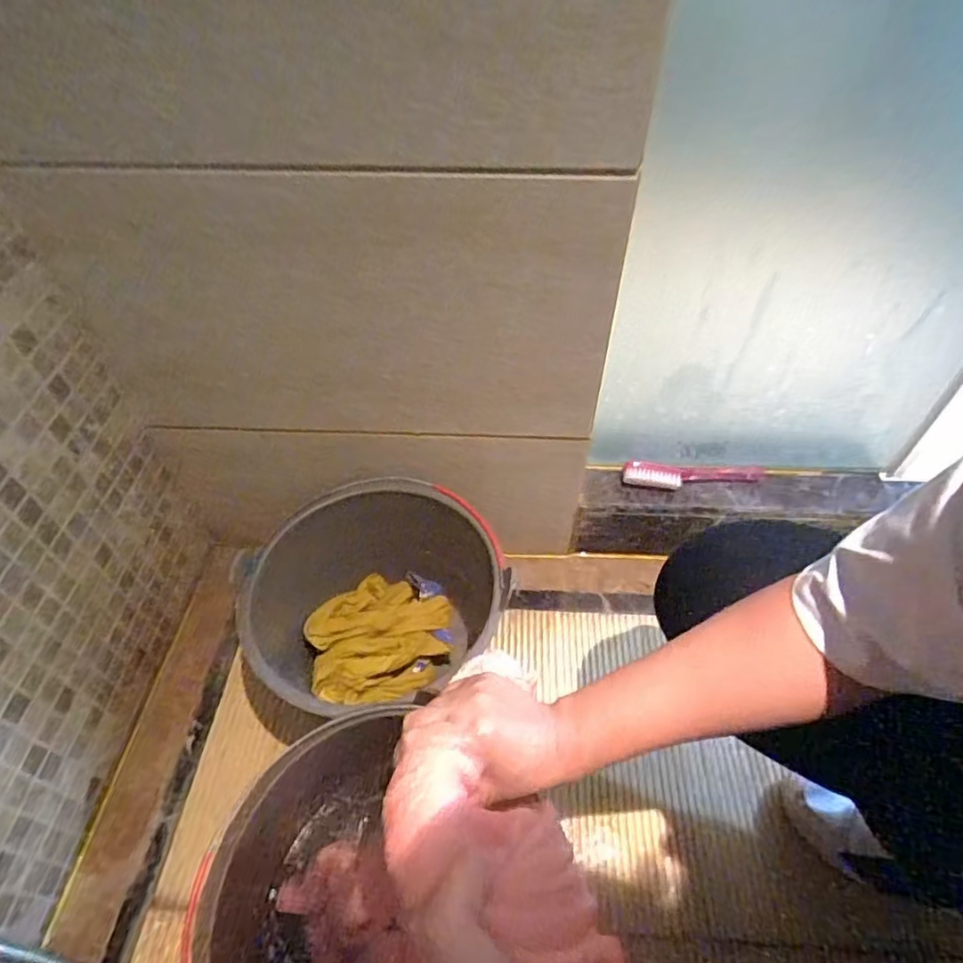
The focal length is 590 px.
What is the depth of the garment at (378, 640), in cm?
73.7
